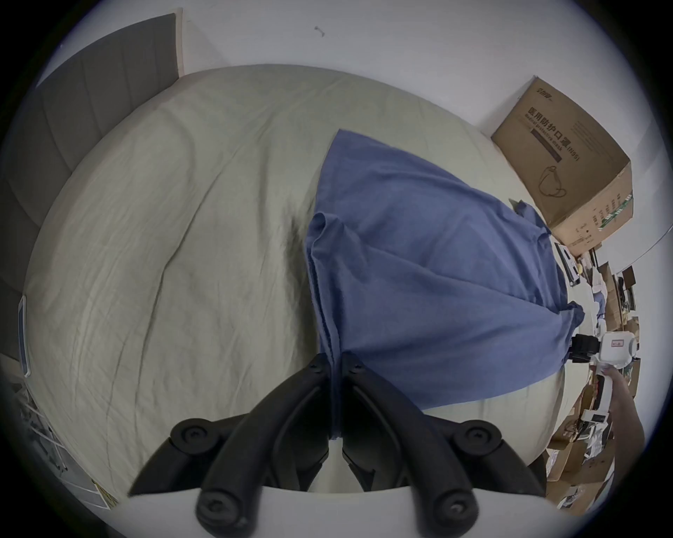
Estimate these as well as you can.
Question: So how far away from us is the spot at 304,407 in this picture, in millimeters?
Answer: 62

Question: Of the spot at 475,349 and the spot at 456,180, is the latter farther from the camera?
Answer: yes

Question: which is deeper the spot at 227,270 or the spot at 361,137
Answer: spot at 361,137

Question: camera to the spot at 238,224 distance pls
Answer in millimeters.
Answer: 170

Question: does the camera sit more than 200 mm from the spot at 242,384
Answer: no

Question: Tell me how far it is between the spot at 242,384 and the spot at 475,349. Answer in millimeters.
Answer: 222

